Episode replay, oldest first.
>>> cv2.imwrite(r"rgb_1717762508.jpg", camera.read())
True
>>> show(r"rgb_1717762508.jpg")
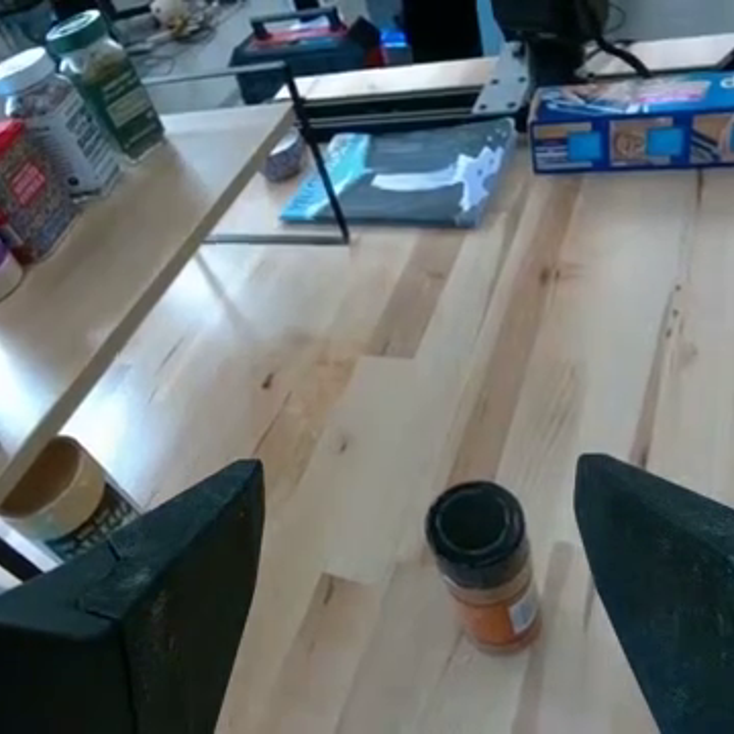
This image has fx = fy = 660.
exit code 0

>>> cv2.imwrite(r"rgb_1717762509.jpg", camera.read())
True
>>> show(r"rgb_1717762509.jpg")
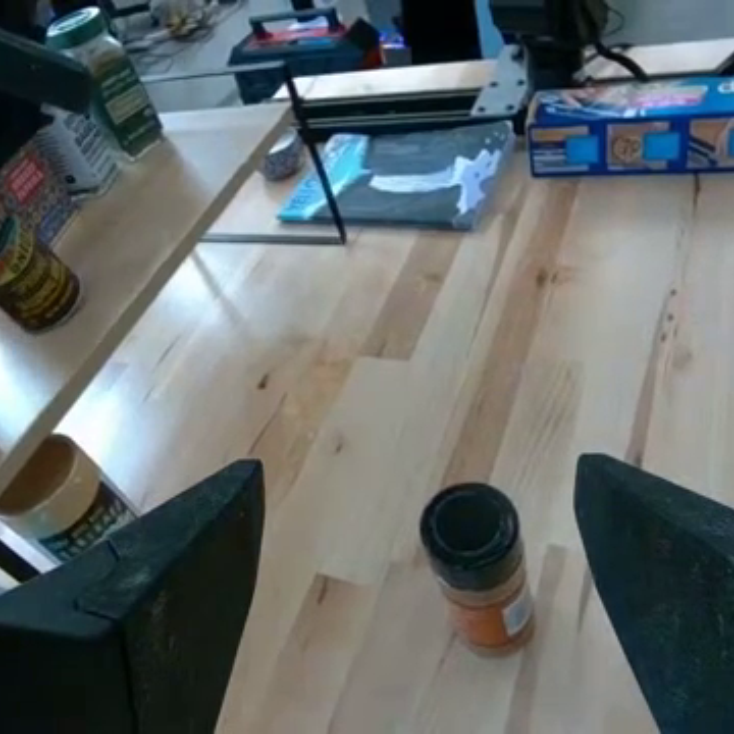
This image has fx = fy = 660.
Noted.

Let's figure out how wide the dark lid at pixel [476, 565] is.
It measures about 4.3 cm.

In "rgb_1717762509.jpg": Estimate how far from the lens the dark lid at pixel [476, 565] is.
That's 28.5 cm.

